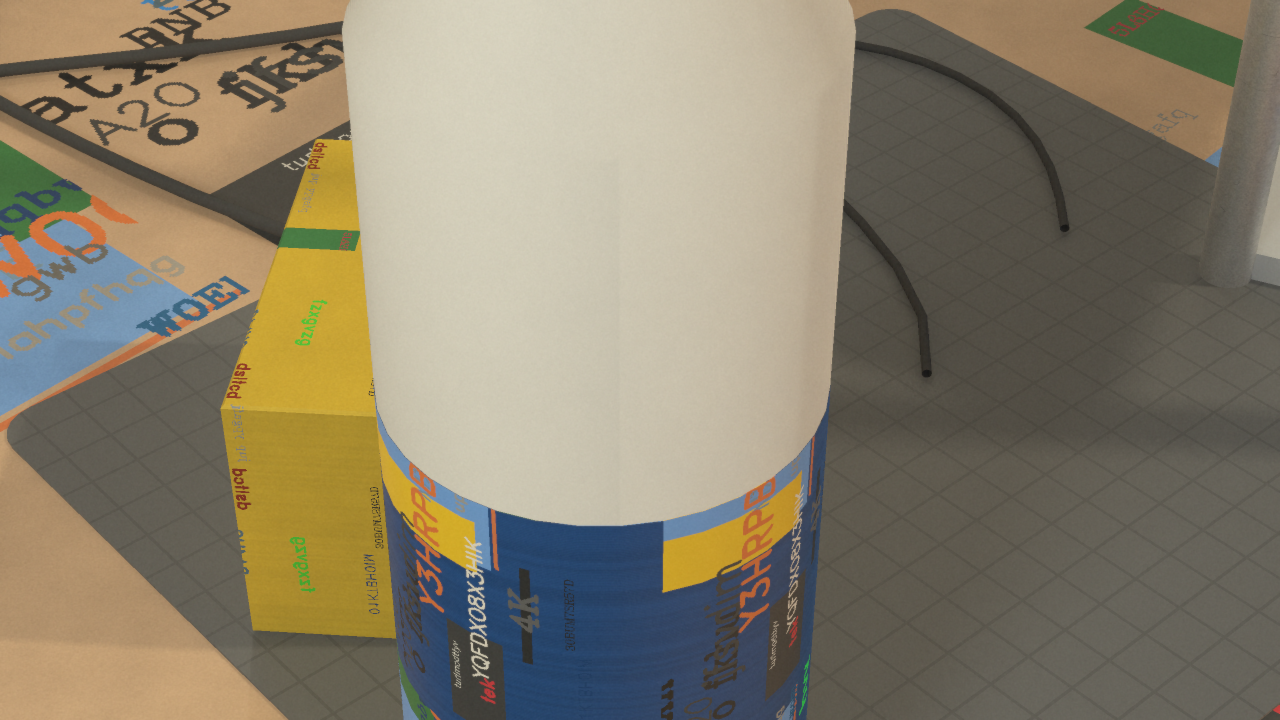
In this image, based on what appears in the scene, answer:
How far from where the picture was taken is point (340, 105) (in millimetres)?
801

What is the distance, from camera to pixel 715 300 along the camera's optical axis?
370 mm

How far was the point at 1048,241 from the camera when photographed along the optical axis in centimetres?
73.4

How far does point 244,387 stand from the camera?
0.549 m

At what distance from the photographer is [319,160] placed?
629mm

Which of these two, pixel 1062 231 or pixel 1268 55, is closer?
pixel 1268 55

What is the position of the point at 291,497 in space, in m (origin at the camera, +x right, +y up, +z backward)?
(-0.088, -0.035, -0.560)

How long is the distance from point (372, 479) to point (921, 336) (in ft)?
0.683

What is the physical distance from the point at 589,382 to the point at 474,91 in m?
0.055

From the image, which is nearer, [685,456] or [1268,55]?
[685,456]

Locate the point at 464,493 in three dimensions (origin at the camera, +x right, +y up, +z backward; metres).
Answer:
(-0.032, -0.024, -0.400)

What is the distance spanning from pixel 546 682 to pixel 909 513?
228 mm

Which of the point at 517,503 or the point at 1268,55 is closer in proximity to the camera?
the point at 517,503

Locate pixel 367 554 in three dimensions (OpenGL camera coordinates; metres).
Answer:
(-0.070, -0.050, -0.570)

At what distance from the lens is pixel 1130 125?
2.595ft

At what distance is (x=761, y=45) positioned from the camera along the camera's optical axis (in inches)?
13.92

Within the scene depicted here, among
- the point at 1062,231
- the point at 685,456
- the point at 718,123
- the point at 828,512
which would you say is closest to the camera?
the point at 718,123

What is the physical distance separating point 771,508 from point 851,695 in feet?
0.579

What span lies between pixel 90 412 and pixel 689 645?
0.302 meters

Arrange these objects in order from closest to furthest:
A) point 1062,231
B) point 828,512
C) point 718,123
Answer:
point 718,123
point 828,512
point 1062,231

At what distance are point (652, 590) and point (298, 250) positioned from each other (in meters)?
0.222

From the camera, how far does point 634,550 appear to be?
400mm

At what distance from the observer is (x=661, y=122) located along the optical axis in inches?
13.69
